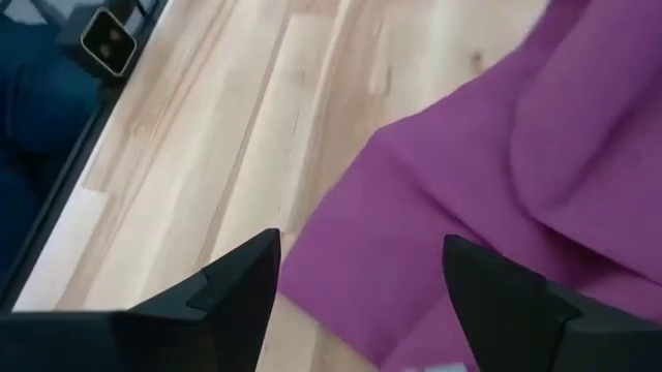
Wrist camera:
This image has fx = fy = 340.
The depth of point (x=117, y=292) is 9 inches.
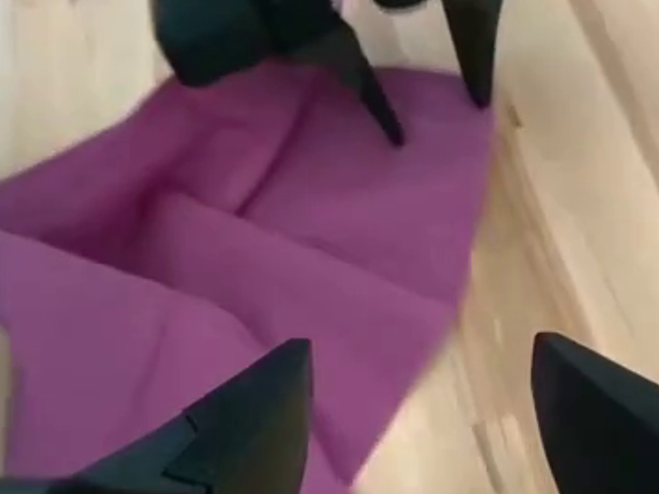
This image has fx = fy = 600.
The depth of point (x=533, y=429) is 9 inches.
